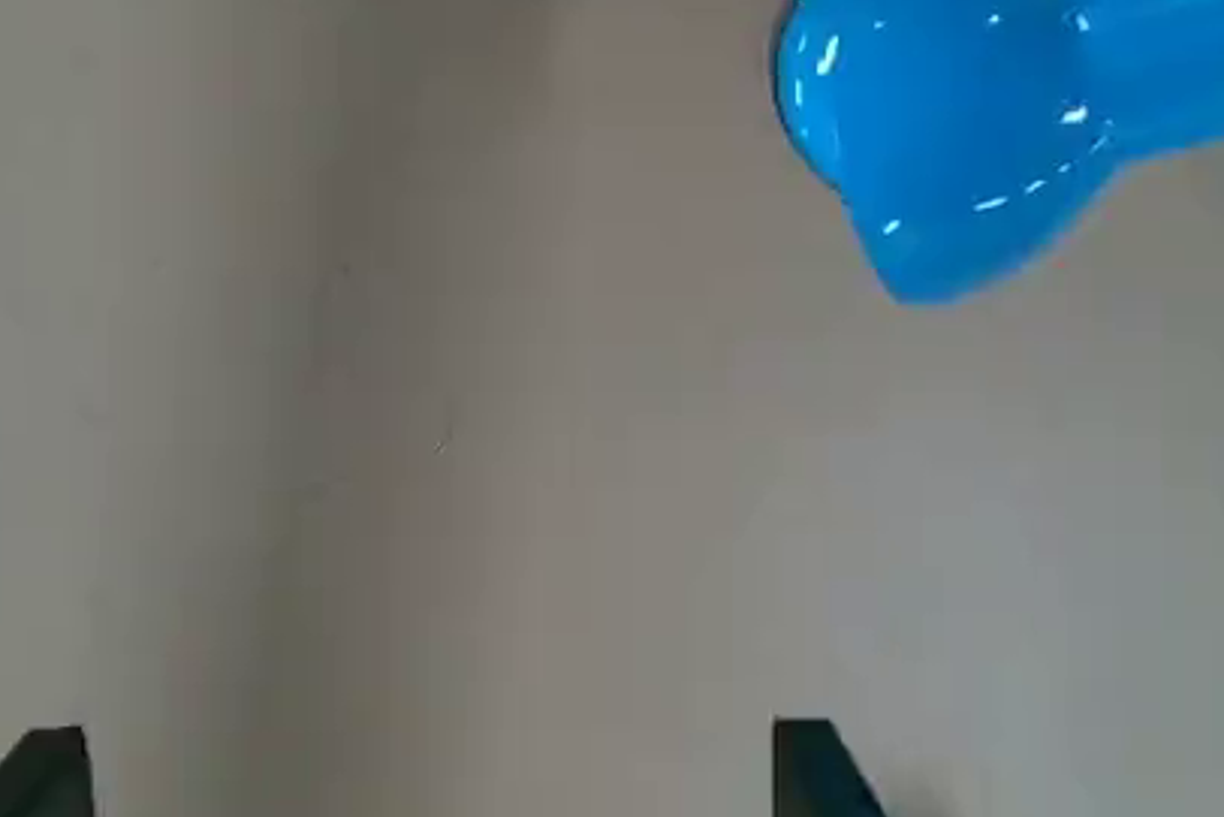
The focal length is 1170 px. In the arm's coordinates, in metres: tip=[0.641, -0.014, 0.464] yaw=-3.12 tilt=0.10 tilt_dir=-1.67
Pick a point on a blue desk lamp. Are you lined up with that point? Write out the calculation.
Blue desk lamp: at (1080, 88)
Spot straight below the gripper: (484, 413)
Gap right in the picture ≈ 0.154 m
Gap up in the picture ≈ 0.110 m
Picture right, in the arm's axes = (cos(yaw), sin(yaw)) = (cos(-3.12), sin(-3.12)) = (-1.000, -0.022)
Picture up, in the arm's axes = (-sin(yaw), cos(yaw)) = (0.022, -1.000)
Move = gap right * picture right + gap up * picture up = 0.154 * (-1.000, -0.022) + 0.110 * (0.022, -1.000) = (-0.152, -0.113) m
New position = tip + move = (0.641, -0.014) + (-0.152, -0.113) = (0.489, -0.127) m
Length of the move = sqrt((-0.152)^2 + (-0.113)^2) = 0.189 m
Lined up (within 0.02 m)? 0.189 >= 0.02, so no
